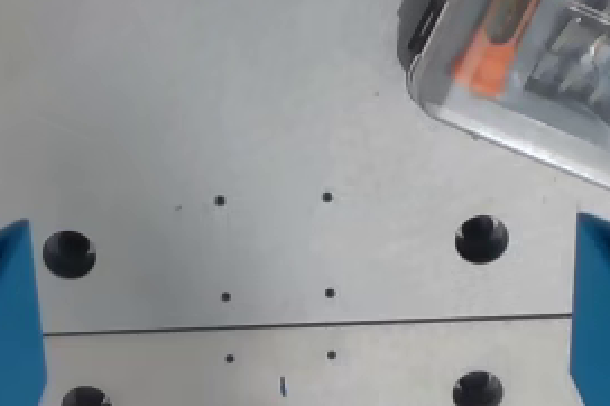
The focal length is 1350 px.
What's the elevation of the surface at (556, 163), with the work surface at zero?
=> ~1.5 cm
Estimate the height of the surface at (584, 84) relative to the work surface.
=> ~1.7 cm
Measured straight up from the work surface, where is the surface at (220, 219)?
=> ~0.0 cm
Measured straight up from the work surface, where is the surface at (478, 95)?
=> ~1.8 cm
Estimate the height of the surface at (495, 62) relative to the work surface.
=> ~1.8 cm
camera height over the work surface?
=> ~41.9 cm
